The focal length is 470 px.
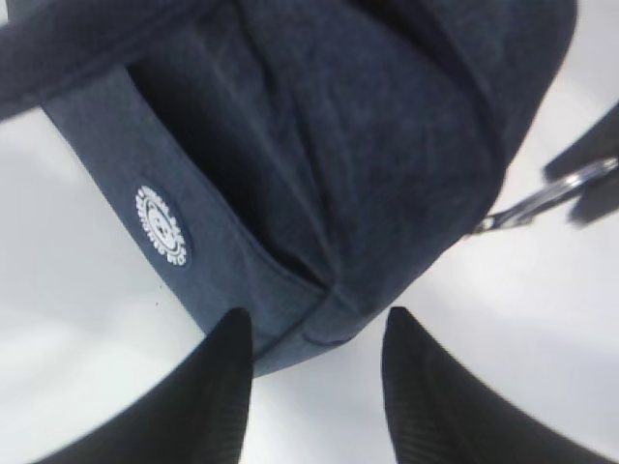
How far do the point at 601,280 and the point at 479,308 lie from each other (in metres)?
0.08

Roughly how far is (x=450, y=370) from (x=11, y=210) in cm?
20.6

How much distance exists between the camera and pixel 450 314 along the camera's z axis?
24.0cm

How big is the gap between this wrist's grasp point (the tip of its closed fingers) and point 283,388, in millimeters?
93

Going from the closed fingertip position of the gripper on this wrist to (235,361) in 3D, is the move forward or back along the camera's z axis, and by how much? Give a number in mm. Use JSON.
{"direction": "back", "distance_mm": 24}

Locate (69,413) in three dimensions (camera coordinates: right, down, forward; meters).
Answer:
(-0.092, 0.075, 0.183)

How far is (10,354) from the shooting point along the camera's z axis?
0.19 metres

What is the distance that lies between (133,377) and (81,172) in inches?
3.98

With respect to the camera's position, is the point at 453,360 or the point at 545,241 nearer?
the point at 453,360

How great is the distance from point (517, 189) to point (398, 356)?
0.739 feet

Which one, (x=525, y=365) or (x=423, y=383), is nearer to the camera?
(x=423, y=383)

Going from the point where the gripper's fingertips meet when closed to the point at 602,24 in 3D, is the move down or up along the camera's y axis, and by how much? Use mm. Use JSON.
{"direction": "up", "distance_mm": 198}

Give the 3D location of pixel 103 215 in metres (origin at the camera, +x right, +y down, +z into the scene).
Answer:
(-0.096, -0.001, 0.223)

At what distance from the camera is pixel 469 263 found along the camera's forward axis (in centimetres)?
25.8

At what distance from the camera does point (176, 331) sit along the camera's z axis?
20.6 centimetres

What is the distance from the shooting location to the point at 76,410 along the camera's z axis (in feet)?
0.60

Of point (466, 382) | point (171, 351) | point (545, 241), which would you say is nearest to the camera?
point (466, 382)

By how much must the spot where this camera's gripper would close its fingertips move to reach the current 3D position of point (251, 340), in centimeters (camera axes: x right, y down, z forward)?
(-1.6, -0.6, -0.7)

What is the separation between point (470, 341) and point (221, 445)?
18.0 centimetres

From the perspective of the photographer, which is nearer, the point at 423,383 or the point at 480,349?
the point at 423,383

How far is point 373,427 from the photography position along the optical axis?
0.20 metres

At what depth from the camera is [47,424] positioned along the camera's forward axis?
0.18 metres

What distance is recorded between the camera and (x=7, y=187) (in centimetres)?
21.8

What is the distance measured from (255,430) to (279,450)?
0.01m

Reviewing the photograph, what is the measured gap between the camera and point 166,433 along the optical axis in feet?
0.22

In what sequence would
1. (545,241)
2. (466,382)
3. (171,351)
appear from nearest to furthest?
(466,382)
(171,351)
(545,241)

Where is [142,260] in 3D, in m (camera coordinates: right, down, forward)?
(-0.076, 0.020, 0.217)
